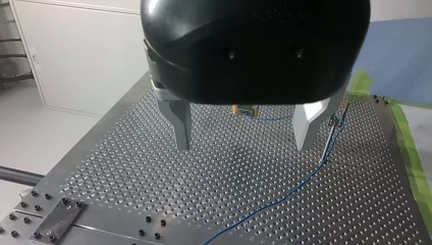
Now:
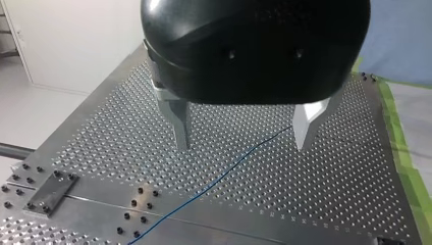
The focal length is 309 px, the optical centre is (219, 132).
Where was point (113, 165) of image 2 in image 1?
[121, 193]
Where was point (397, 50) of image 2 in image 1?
[409, 72]
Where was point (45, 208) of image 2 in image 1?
[52, 238]
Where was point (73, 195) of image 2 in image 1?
[80, 224]
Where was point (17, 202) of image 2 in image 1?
[24, 231]
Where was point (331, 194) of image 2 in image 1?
[346, 224]
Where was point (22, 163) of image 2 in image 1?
[31, 190]
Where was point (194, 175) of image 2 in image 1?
[203, 202]
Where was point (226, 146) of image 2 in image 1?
[236, 172]
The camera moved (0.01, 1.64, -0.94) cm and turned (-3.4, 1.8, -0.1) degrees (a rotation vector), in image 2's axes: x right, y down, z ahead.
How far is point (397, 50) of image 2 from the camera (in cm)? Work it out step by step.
In image 1: (409, 72)
Lens distortion: small
Corrected for the turn = (409, 72) rotated by (3.4, -1.8, 0.1) degrees = (398, 54)
Disparity in y = 54 - 50 = 4 px, too small to triangulate
Depth ~ 121.3 cm
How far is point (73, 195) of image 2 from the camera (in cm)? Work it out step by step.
In image 1: (80, 224)
Lens distortion: small
Corrected for the turn = (80, 224) rotated by (3.4, -1.8, 0.1) degrees = (70, 205)
Disparity in y = 205 - 195 = 10 px
Pixels from centre = 205 - 132 = 73 px
Depth = (focal length * move down - pixels from centre * move ahead) / disparity = (309 * 1.64 - 73 * (-0.94)) / 10 = (506.76 - (-68.62)) / 10 = 575.38 / 10 = 57.5 cm
